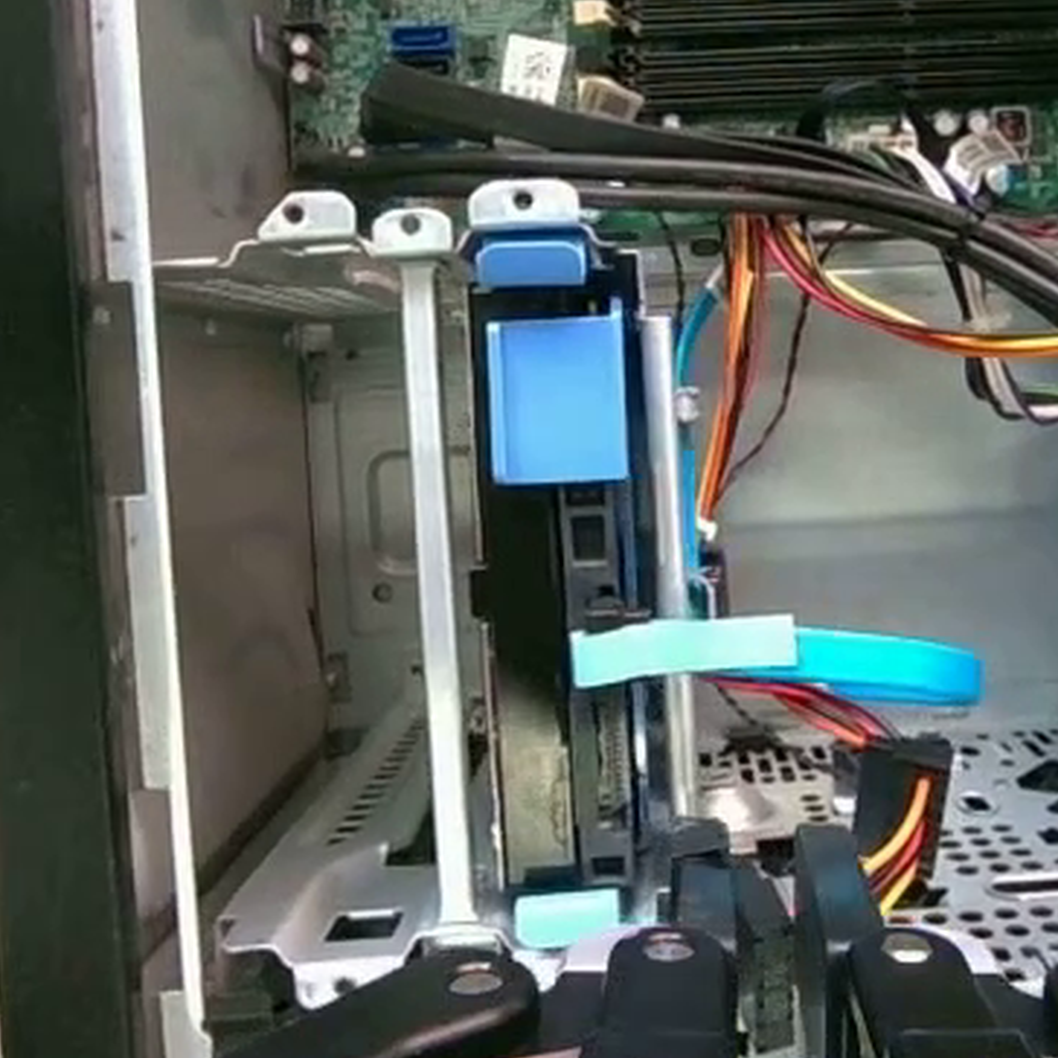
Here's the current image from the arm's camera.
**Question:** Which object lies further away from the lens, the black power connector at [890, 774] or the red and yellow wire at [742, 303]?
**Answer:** The red and yellow wire

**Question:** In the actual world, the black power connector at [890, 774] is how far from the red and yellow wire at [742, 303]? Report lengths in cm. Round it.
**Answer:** 12 cm

